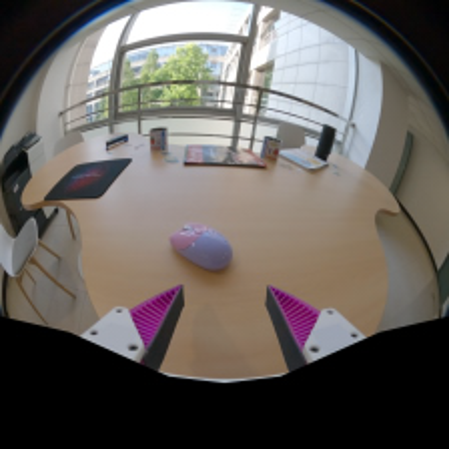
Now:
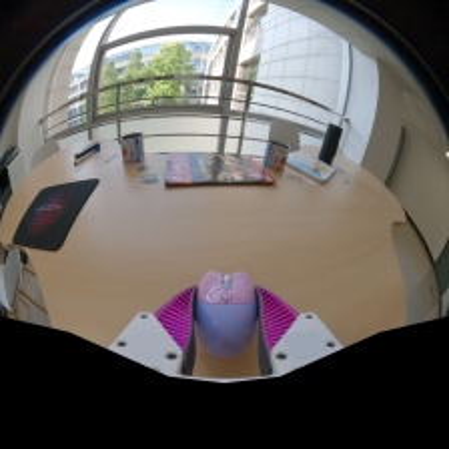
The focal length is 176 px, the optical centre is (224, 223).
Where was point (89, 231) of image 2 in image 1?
[126, 187]
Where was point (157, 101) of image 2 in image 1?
[174, 102]
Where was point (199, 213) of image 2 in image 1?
[206, 180]
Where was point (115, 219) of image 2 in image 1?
[147, 181]
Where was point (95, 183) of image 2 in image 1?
[128, 161]
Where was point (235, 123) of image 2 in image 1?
[247, 126]
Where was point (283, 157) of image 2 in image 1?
[276, 149]
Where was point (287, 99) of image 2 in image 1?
[298, 105]
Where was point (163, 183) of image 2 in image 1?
[182, 162]
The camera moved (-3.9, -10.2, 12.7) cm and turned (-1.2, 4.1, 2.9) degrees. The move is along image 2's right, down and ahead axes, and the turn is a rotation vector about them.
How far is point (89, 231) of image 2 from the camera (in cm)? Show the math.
Match in image 1: (126, 187)
Lens distortion: too large to triangulate
Depth ≈ 24.5 cm
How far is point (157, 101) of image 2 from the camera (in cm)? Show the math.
Match in image 1: (174, 102)
Lens distortion: too large to triangulate
Depth ≈ 132.2 cm
